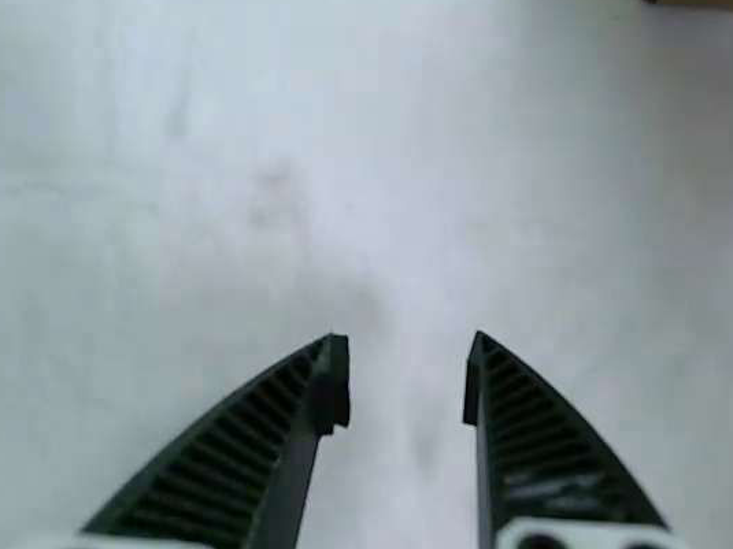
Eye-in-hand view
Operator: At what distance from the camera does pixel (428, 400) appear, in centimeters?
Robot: 15 centimeters
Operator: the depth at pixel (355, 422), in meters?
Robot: 0.15 meters
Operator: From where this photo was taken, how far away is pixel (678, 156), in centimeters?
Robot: 16 centimeters
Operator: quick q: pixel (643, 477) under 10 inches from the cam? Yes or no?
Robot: yes
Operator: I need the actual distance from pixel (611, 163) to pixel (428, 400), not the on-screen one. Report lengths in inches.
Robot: 3 inches
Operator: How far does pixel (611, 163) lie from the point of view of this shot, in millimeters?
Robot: 159 millimeters
